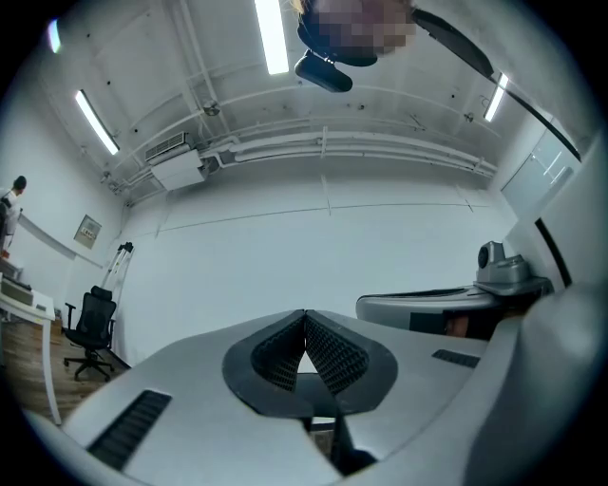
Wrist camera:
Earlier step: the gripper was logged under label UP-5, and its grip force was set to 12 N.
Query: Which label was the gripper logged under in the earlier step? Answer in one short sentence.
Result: The gripper was logged under label UP-5.
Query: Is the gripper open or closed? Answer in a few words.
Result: Closed, with the tips together.
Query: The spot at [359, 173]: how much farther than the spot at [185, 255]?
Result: Approximately 11.7 inches.
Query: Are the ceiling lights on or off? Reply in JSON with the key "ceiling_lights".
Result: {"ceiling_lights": "on"}
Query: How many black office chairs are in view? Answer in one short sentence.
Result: There is one black office chair.
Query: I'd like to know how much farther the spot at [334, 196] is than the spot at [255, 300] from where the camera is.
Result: Approximately 13.3 inches.
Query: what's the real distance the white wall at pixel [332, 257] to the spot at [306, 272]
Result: Approximately 9.9 inches.
